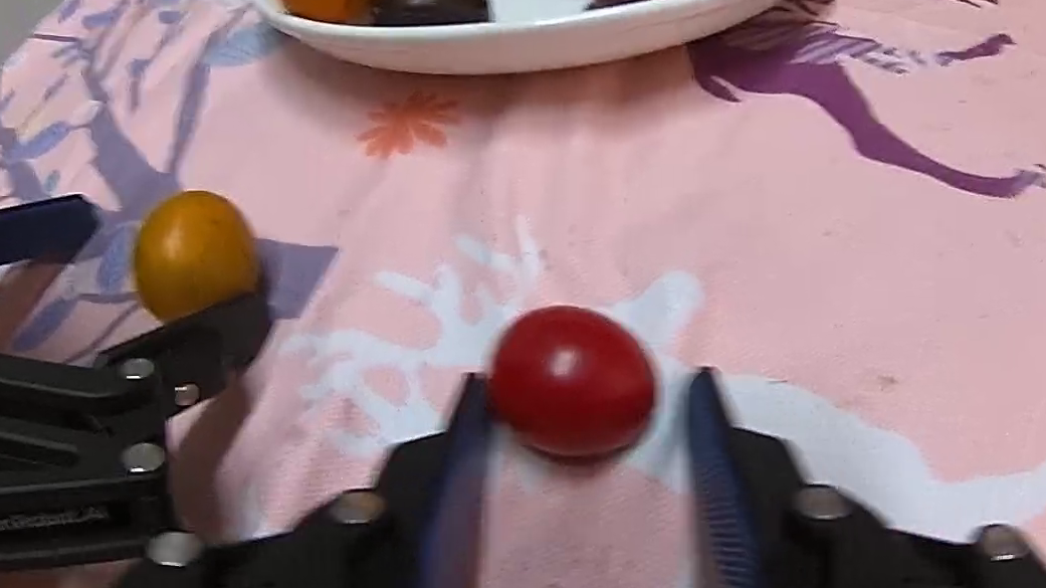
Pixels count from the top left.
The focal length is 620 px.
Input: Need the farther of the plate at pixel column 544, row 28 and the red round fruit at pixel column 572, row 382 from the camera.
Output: The plate.
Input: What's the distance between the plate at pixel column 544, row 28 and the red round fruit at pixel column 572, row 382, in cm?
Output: ~9 cm.
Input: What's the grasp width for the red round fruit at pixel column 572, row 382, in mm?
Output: ~32 mm.
